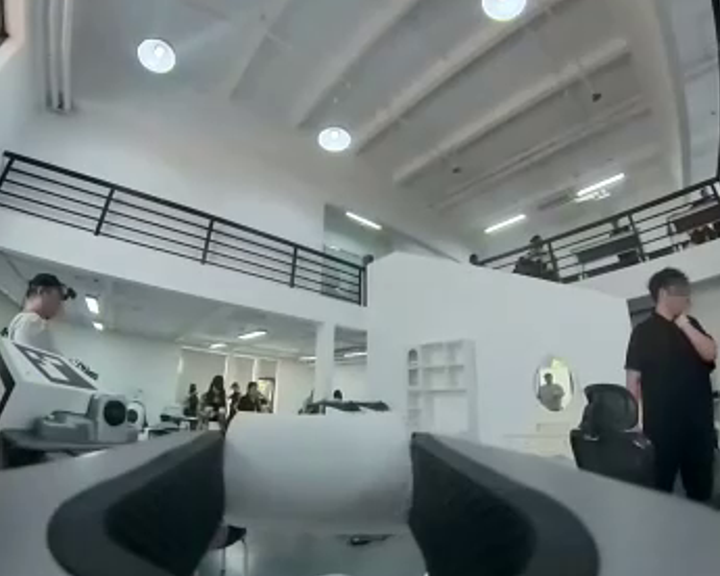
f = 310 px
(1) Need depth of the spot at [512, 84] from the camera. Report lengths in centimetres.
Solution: Roughly 471.2 cm from the viewpoint.
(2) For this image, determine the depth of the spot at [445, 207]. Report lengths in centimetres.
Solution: It's roughly 779.5 cm from the lens.
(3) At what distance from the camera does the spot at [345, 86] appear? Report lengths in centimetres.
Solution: Around 488.1 cm.
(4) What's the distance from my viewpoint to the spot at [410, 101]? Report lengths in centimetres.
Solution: Estimated at 498.2 cm.
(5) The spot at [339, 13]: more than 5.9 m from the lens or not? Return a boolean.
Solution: false
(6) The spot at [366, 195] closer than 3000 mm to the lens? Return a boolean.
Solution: false
